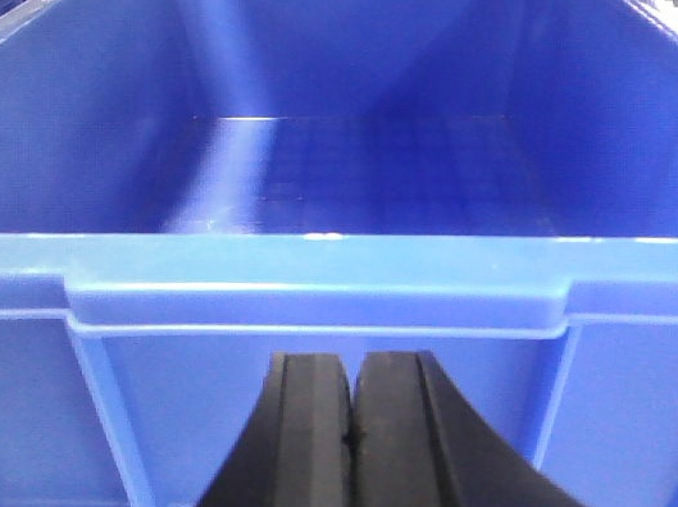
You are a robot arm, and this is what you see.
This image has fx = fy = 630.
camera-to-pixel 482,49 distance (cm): 54.9
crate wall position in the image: 324,281
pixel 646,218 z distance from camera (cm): 31.4
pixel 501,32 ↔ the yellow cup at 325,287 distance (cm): Not visible
